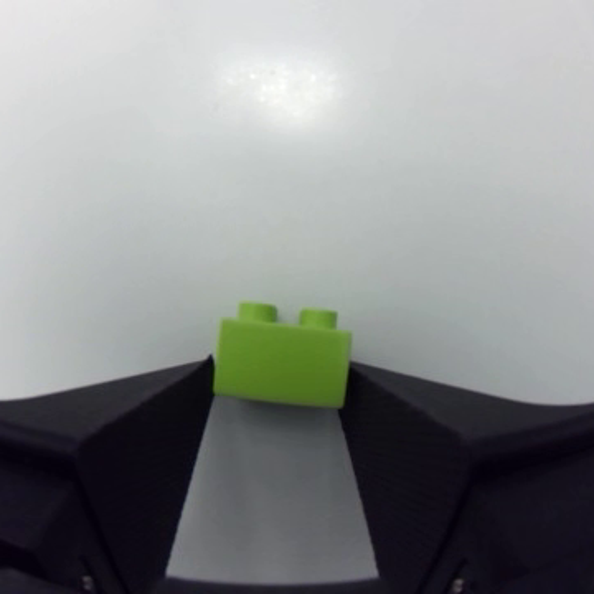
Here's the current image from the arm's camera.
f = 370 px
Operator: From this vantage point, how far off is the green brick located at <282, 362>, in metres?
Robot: 0.090 metres.
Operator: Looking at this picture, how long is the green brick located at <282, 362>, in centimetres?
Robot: 3.3 centimetres.
